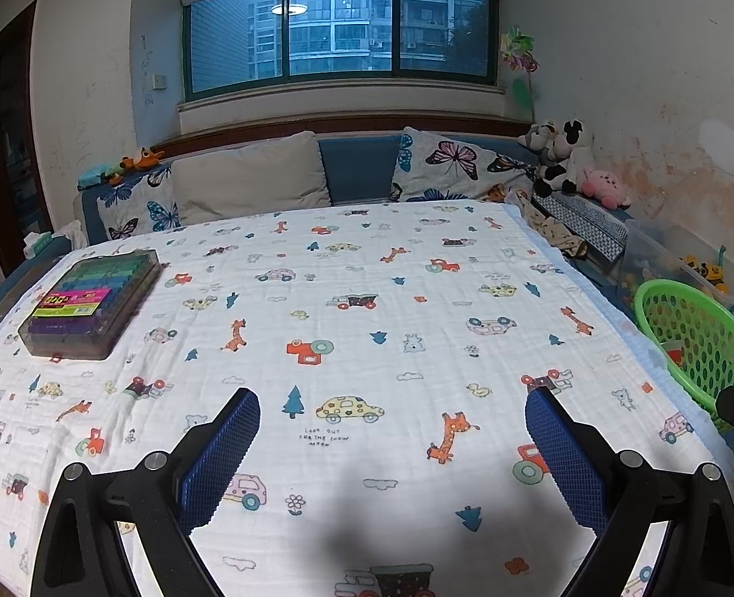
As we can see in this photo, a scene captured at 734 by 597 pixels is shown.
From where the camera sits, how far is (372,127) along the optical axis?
1459mm

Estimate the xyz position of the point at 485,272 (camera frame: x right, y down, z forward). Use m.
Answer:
(0.154, -0.033, 0.416)

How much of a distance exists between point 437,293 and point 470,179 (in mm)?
980

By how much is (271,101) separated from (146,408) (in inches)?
75.40

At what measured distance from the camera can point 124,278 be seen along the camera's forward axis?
0.37m

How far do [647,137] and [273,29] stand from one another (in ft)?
6.83

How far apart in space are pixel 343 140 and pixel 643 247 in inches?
44.70

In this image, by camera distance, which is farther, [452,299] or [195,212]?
[195,212]

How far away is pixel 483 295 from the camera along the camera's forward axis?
0.38m

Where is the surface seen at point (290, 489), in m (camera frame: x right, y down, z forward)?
(-0.053, 0.128, 0.196)

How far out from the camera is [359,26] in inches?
62.17

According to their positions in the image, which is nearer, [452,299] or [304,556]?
[304,556]

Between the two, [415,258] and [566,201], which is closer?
[415,258]

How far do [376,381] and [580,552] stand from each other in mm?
211

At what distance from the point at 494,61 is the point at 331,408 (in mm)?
2369

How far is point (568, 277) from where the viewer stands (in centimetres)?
40.0

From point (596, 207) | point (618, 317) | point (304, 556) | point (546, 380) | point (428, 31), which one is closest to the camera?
point (304, 556)

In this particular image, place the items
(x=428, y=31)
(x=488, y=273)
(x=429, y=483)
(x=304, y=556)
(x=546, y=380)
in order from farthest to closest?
(x=428, y=31), (x=488, y=273), (x=546, y=380), (x=429, y=483), (x=304, y=556)

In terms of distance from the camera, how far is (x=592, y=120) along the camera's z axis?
1.07 m

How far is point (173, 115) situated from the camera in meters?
1.54

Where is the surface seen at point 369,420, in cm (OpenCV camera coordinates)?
(0.1, 9.3, 24.4)

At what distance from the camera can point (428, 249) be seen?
18.62 inches

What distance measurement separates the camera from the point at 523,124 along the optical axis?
149.3 centimetres
